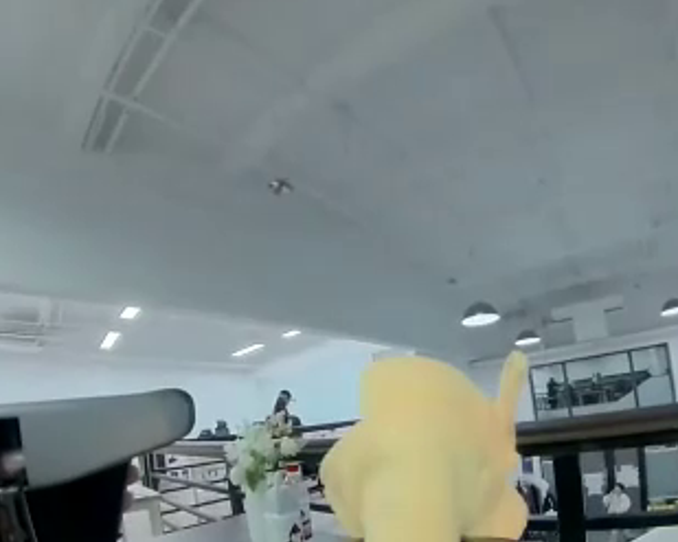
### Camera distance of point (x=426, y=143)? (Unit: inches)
The depth is 126.4 inches.

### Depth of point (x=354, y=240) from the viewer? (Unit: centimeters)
429.2 centimeters, roughly.

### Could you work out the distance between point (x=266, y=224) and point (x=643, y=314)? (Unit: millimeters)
Looks like 6134 millimeters.

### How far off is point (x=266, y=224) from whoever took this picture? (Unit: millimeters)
Approximately 3679 millimeters.

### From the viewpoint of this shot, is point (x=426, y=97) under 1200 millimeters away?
no

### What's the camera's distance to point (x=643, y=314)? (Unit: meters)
4.284 meters, roughly.

